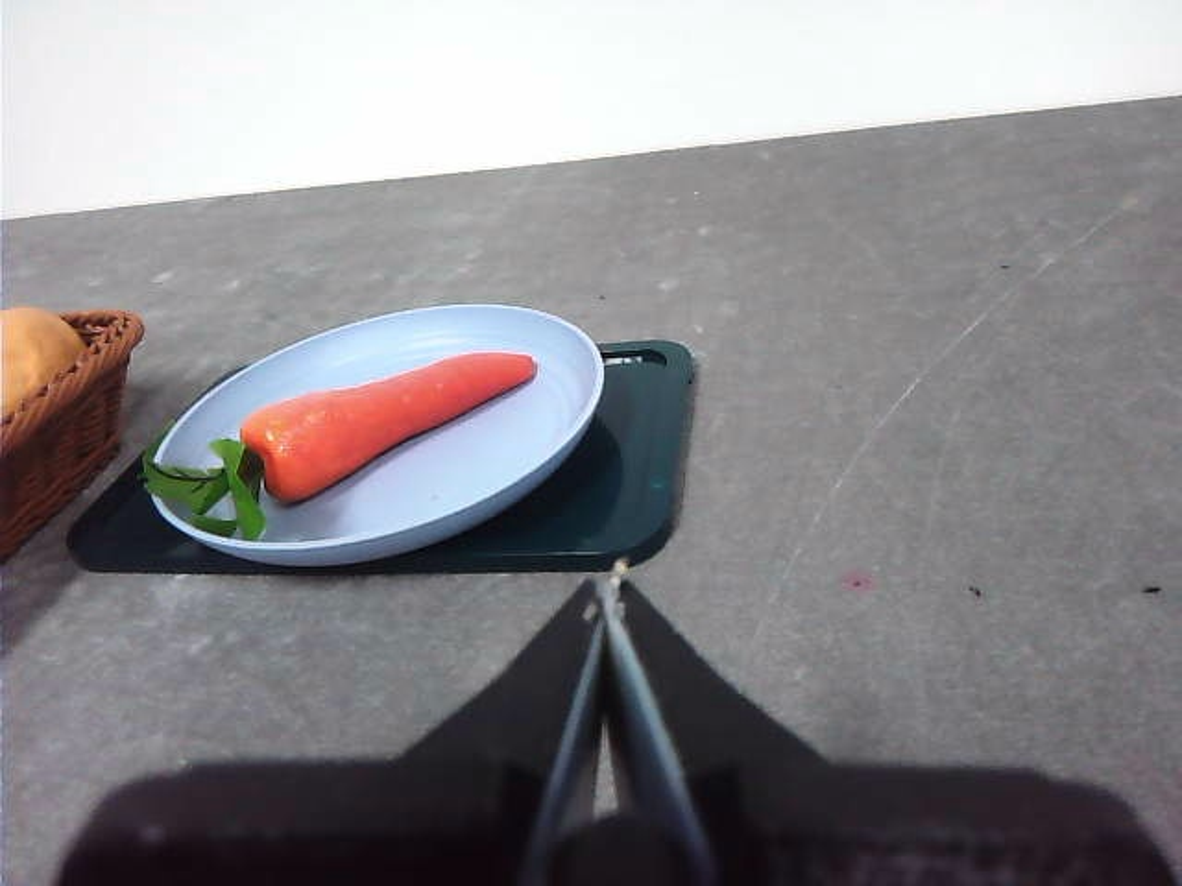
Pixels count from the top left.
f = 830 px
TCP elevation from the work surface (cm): 11.9
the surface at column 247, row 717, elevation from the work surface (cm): 0.0
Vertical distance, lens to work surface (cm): 21.3
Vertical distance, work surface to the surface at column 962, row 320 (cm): 0.0
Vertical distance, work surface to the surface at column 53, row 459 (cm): 3.2
